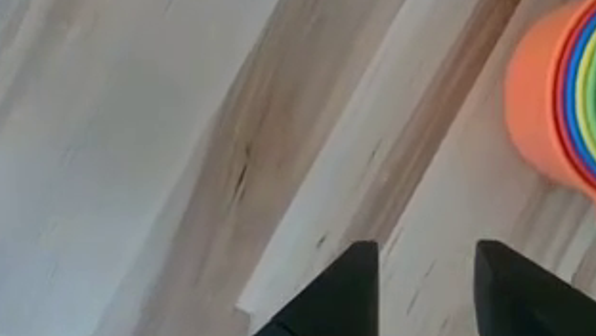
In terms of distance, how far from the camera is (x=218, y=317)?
261mm

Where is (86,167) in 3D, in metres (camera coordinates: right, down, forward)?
(-0.080, 0.000, 0.250)

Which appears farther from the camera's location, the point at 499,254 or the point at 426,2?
the point at 426,2

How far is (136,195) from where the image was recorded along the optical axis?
0.829 ft

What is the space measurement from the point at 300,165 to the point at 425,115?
0.186 ft

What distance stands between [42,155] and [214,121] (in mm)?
65

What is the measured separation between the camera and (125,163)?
25.1 cm

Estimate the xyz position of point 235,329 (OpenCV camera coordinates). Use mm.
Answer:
(-25, 67, 263)

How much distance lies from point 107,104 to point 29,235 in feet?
0.19

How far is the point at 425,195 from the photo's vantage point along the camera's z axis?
0.26 metres

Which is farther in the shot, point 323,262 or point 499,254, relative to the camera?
point 323,262

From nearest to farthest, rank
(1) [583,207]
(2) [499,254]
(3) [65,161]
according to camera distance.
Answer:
(2) [499,254] → (3) [65,161] → (1) [583,207]

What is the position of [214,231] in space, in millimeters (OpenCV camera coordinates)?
(-33, 26, 257)

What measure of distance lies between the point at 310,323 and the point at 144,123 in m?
0.19

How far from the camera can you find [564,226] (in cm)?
27.2

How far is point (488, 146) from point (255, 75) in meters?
0.10

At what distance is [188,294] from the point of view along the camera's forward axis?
0.850ft

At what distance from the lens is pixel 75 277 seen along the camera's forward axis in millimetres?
254

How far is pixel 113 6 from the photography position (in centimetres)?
24.4

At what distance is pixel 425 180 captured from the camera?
263mm

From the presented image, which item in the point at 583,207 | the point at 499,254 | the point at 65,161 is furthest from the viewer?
the point at 583,207

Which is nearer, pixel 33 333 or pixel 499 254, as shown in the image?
pixel 499 254

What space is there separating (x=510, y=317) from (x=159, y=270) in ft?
0.64
